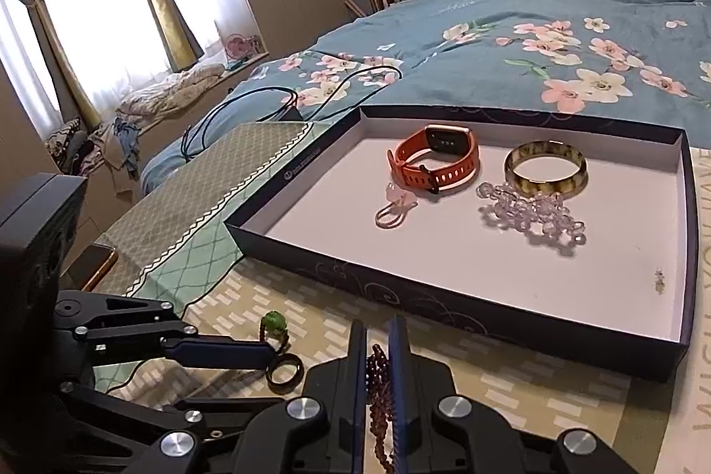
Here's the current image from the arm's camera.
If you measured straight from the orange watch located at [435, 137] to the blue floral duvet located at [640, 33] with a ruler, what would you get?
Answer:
Somewhere around 743 mm.
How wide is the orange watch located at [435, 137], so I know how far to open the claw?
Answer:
Looks like 71 mm.
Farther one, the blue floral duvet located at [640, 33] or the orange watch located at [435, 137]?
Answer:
the blue floral duvet
